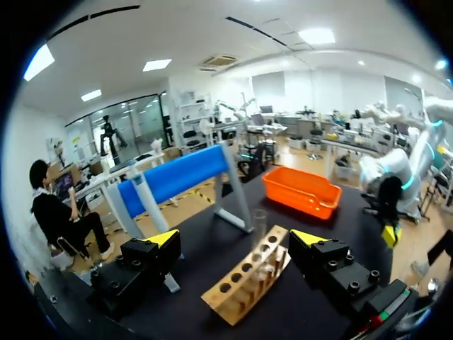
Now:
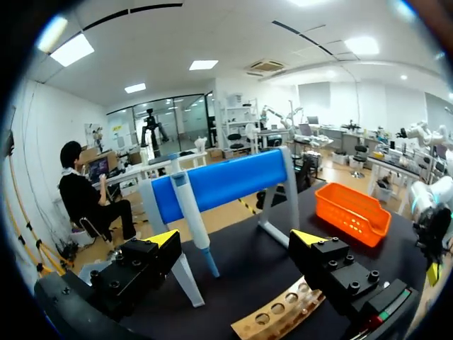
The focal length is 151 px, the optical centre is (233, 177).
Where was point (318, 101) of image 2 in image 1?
[272, 91]
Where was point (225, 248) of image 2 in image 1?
[188, 238]
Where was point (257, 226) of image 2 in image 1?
[213, 214]
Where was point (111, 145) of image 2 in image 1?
[72, 158]
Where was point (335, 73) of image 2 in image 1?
[289, 63]
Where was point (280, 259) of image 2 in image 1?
[237, 240]
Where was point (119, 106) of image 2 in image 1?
[77, 116]
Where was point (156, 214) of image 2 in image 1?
[124, 211]
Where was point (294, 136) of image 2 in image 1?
[247, 127]
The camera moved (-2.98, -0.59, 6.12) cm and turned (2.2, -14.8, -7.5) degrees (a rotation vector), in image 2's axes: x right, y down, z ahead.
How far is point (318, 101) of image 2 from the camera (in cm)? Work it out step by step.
Match in image 1: (272, 91)
Lens distortion: too large to triangulate
Depth by eye ≈ 445.3 cm
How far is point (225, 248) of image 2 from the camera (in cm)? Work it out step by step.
Match in image 1: (188, 238)
Lens distortion: too large to triangulate
Depth by eye ≈ 40.0 cm
